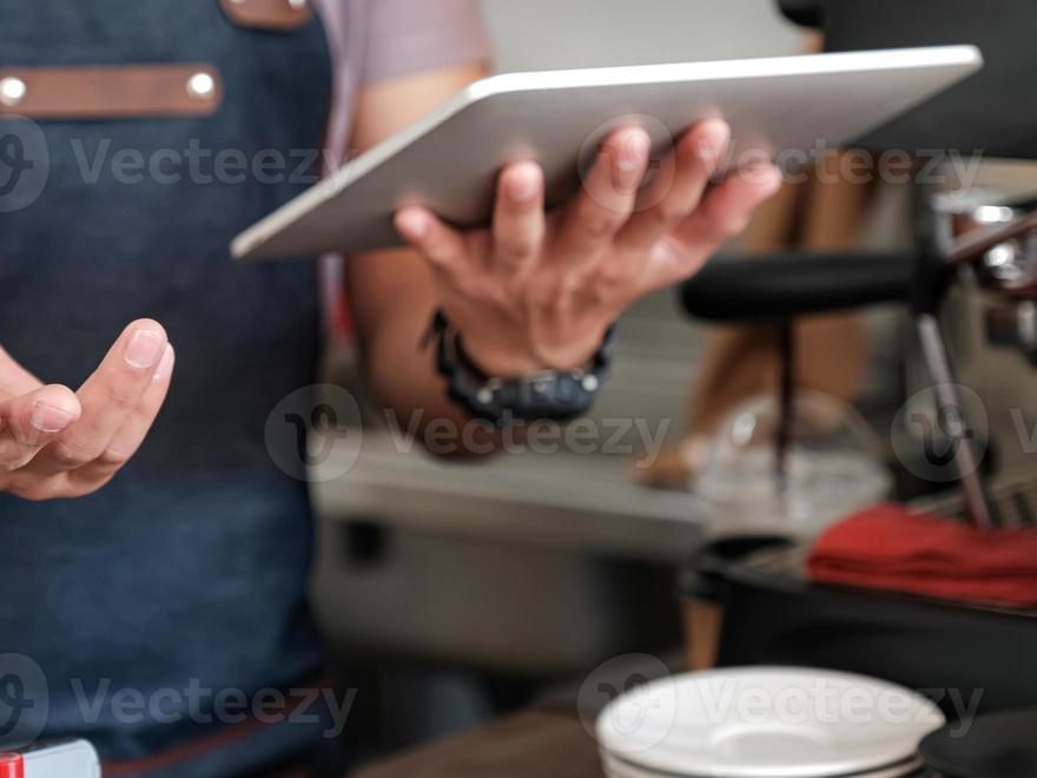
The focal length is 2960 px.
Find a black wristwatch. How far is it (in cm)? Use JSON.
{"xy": [519, 389], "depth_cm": 121.0}
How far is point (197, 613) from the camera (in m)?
1.28
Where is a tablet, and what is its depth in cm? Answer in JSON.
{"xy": [581, 124], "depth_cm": 103.0}
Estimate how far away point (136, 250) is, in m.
1.27
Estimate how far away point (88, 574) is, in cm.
126.5
